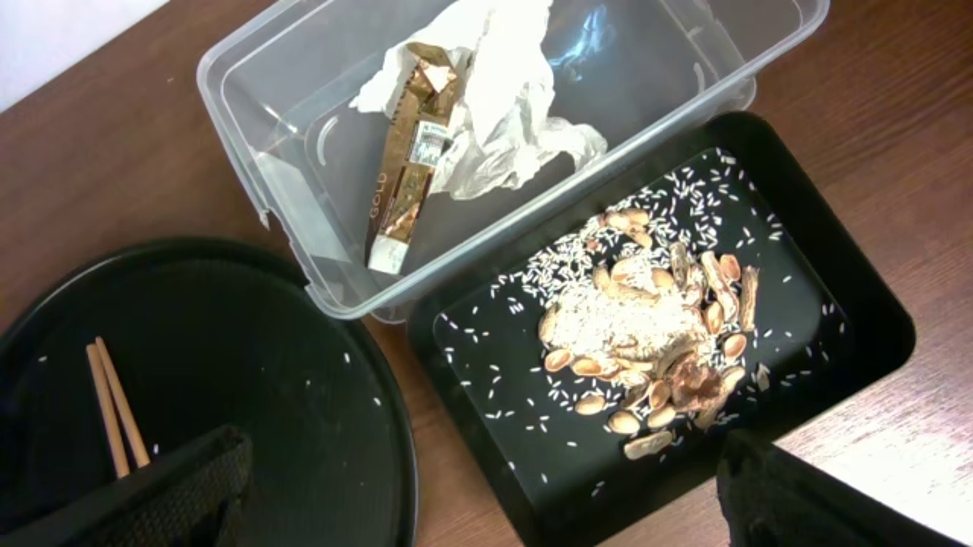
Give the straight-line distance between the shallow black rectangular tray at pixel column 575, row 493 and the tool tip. About 27.6 centimetres.
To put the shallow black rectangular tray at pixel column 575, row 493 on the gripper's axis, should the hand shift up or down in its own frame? Down.
